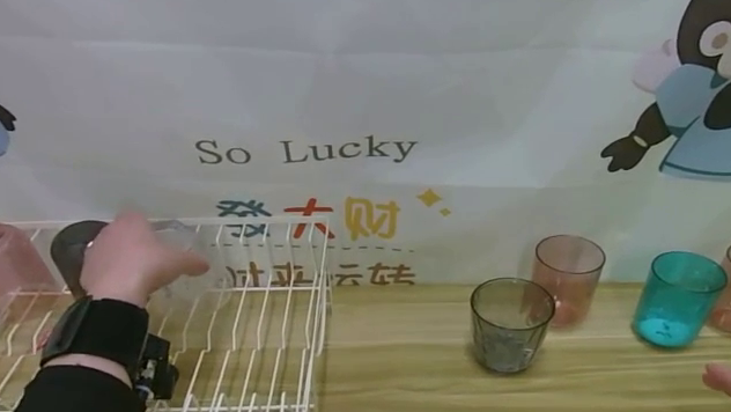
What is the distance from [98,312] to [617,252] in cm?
56.4

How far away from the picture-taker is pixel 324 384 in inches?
23.83

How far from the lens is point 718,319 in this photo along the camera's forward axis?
66.8 cm

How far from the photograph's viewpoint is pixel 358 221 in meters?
0.681

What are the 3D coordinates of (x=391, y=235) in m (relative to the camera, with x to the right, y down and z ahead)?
(0.031, 0.040, 0.687)

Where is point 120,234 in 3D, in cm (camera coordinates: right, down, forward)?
(-19.9, 2.8, 50.6)

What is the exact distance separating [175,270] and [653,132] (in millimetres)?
464

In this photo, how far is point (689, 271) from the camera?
604mm

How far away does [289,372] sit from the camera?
0.612 meters

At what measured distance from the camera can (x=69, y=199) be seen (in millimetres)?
686

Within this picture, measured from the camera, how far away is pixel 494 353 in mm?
587

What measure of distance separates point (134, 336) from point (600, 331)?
1.598ft

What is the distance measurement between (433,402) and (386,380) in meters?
0.058

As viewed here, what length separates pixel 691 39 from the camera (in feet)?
1.661

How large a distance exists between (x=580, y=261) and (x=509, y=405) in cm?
20.1

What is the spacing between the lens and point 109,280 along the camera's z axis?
1.440ft

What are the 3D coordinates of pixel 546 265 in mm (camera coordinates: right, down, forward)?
(197, 73, 632)
